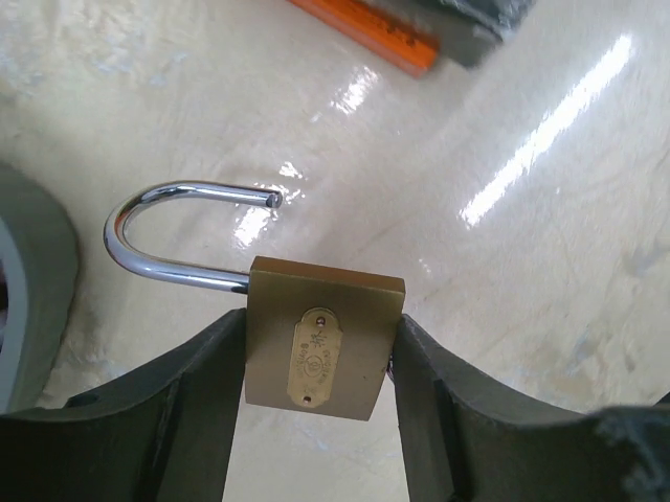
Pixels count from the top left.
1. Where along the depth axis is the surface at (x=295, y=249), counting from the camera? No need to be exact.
224 mm
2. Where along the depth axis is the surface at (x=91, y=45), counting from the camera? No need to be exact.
206 mm
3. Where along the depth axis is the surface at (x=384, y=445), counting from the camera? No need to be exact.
250 mm
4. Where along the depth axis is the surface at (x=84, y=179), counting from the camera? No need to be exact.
222 mm
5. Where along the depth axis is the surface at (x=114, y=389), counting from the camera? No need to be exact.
79 mm
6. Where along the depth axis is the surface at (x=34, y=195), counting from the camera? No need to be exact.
203 mm
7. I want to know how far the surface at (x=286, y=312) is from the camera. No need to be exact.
129 mm
